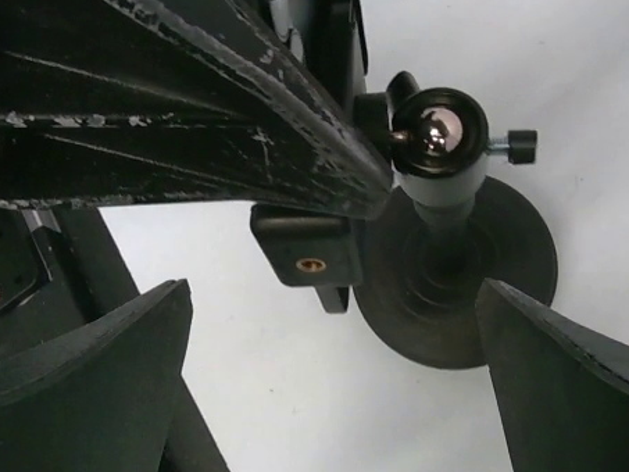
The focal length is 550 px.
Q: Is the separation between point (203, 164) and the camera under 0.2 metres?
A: yes
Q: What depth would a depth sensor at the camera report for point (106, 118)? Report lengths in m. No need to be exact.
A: 0.09
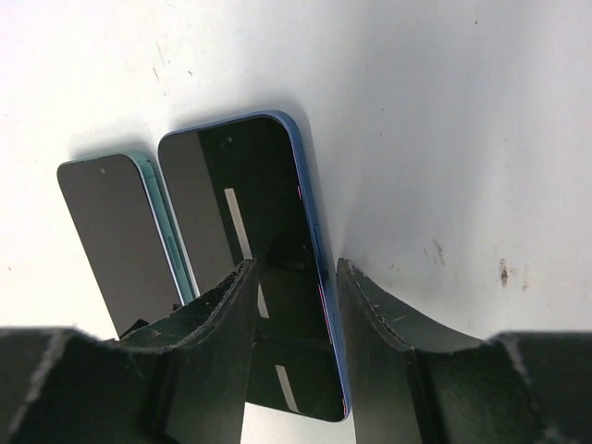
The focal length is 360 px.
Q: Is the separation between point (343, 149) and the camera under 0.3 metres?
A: yes
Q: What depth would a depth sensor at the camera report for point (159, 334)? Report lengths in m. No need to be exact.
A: 0.07
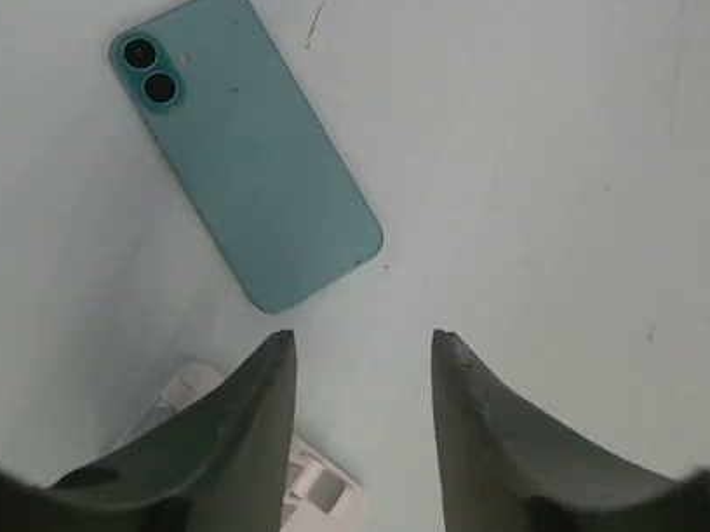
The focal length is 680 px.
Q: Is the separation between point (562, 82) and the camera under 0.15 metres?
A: no
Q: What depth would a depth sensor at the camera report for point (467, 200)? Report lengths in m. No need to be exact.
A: 0.34
